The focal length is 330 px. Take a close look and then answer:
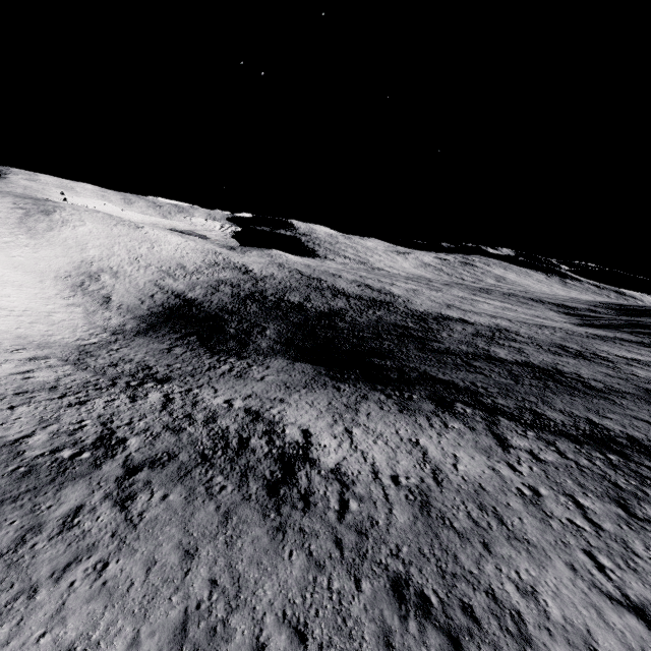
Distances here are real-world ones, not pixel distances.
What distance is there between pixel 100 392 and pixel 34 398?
3.91 m

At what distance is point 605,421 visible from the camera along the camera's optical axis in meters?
24.6

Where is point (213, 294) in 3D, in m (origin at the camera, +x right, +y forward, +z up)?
(-25.77, 74.62, 7.11)

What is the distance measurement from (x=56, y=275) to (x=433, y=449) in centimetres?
7542

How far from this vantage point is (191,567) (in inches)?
381

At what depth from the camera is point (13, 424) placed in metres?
17.6

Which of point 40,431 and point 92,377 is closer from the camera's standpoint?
point 40,431

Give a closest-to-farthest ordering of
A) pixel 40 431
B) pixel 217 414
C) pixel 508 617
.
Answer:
pixel 508 617
pixel 40 431
pixel 217 414

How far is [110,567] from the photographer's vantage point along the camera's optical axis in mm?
9398

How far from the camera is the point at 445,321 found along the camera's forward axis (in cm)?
6562

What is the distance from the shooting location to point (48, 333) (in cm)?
4375

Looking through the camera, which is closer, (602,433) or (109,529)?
(109,529)

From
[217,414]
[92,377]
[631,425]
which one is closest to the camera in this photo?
[217,414]

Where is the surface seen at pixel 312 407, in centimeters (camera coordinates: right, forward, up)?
(-98, 2511, -632)

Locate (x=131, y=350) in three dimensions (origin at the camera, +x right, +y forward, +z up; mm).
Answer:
(-25226, 42375, -3244)

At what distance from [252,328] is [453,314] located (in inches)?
1829

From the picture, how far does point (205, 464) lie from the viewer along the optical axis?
15.5 meters

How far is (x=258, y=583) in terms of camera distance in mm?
9367

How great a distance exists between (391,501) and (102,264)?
269 ft

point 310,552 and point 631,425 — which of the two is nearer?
point 310,552

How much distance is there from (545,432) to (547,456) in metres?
3.80

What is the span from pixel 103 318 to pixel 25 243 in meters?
29.9

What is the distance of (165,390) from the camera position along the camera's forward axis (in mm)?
27484
